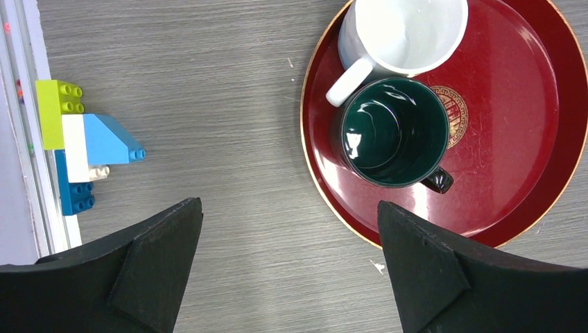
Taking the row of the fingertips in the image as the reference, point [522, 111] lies above it.
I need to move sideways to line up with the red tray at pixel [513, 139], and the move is 0.249 m right.
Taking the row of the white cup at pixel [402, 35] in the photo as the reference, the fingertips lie below it.
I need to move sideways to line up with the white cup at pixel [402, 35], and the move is 0.114 m right.
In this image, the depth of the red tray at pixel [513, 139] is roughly 0.332 m.
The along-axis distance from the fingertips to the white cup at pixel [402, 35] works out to 0.218 m.
